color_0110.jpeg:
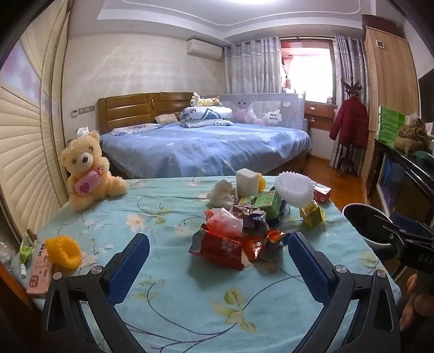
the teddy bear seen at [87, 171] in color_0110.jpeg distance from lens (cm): 36.0
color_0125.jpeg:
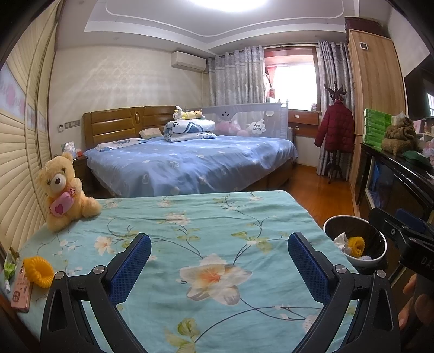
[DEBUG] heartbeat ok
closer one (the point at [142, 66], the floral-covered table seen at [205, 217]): floral-covered table seen at [205, 217]
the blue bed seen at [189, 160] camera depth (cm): 72.6
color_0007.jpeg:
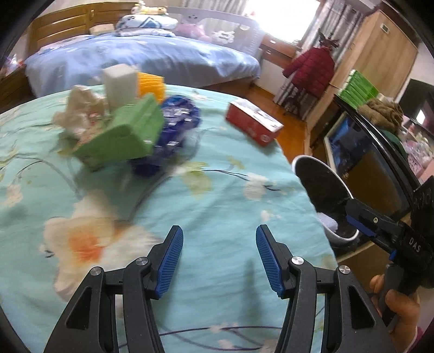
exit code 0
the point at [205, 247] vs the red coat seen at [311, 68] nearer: point at [205, 247]
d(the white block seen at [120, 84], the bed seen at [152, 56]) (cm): 44.4
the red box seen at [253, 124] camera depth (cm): 24.4
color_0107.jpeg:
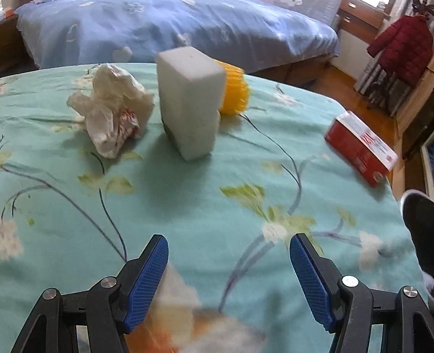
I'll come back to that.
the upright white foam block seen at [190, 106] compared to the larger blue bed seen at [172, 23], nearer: upright white foam block
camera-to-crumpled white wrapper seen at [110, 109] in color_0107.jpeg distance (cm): 15.7
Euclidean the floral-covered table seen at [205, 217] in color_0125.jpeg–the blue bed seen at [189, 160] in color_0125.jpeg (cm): 38.6
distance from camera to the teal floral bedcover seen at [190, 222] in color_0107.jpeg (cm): 14.8
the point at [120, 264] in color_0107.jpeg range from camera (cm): 12.0
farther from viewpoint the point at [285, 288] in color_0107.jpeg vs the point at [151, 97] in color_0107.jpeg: point at [151, 97] in color_0107.jpeg
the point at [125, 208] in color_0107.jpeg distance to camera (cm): 14.5
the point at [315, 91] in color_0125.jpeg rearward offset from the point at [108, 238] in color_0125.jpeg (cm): 172.2
